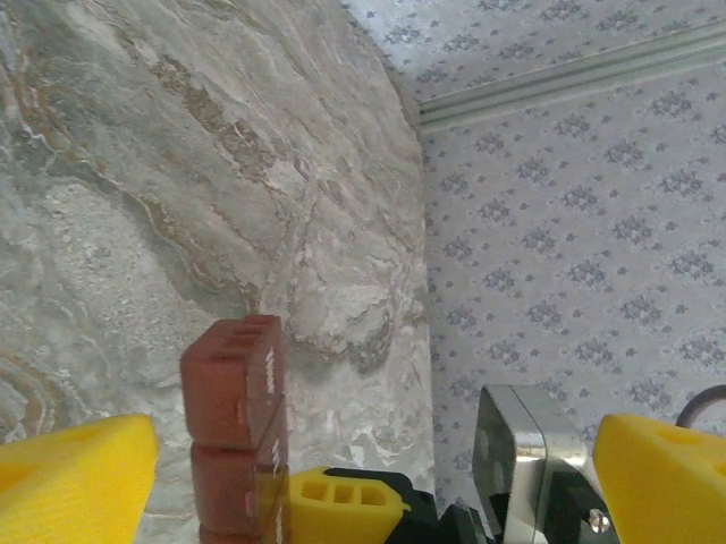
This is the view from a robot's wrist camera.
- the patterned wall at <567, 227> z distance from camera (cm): 67.6
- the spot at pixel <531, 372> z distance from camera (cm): 67.9
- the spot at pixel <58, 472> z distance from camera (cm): 6.6
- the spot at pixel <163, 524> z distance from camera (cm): 26.4
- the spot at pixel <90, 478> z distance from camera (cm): 7.2
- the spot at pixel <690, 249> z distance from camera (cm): 60.2
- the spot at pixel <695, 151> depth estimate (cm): 61.0
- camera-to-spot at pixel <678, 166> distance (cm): 61.8
